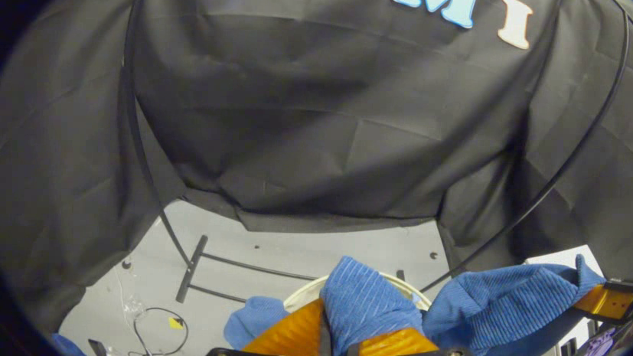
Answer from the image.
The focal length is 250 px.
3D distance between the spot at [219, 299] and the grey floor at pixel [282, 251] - 36.0 cm
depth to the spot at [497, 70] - 70.3 cm
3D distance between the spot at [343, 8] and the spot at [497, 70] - 68.3 cm
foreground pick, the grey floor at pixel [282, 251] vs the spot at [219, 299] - the spot at [219, 299]
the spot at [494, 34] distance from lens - 58.9 cm
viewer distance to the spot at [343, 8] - 58.1 cm
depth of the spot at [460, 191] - 115.0 cm
